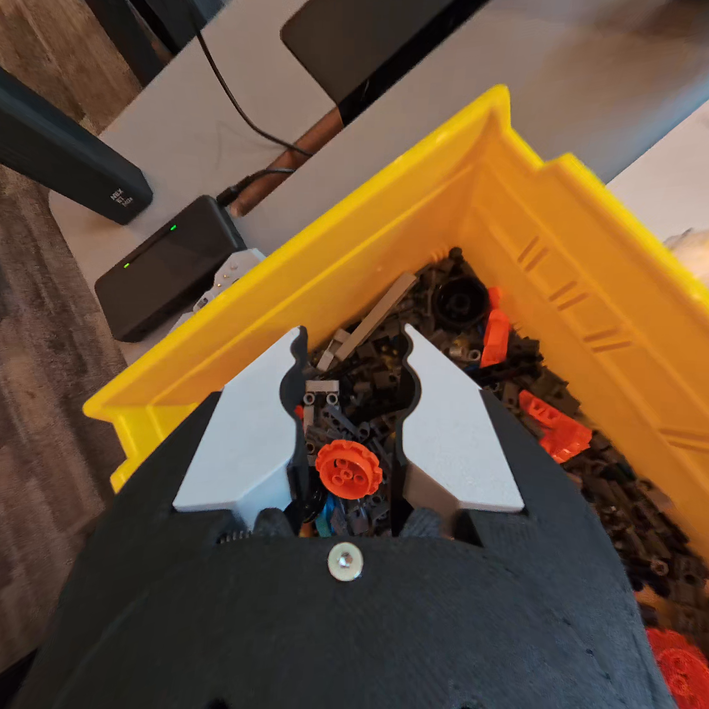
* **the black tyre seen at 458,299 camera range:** 17.8 cm
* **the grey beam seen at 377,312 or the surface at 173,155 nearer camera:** The grey beam seen at 377,312
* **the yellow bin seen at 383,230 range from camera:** 13.3 cm
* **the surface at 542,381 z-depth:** 16.8 cm
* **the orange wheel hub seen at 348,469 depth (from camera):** 17.2 cm
